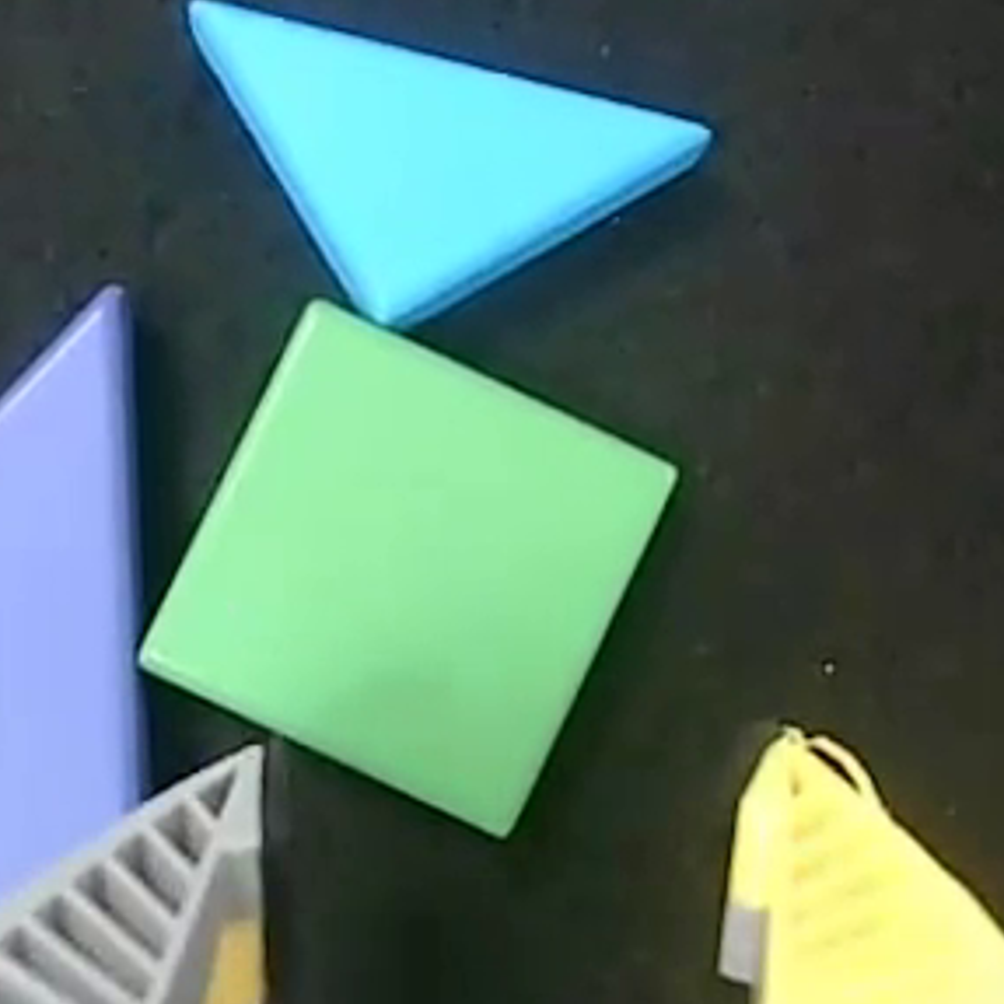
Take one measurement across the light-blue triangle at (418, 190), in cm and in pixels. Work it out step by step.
Real size: about 2.3 cm
Endpoints: (384, 326), (451, 62)
Size in the image = sqrt((451 - 384)^2 + (326 - 62)^2) = 272 px
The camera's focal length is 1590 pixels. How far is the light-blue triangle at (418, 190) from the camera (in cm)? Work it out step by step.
Distance = focal length * real size / size in the image = 1590 * 2.3 / 272 = 13.4 cm
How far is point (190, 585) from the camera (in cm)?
13.2
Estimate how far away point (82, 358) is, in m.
0.134
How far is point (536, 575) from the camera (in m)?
0.132
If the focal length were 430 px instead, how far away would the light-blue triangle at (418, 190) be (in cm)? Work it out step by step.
Distance = focal length * real size / size in the image = 430 * 2.3 / 272 = 3.6 cm
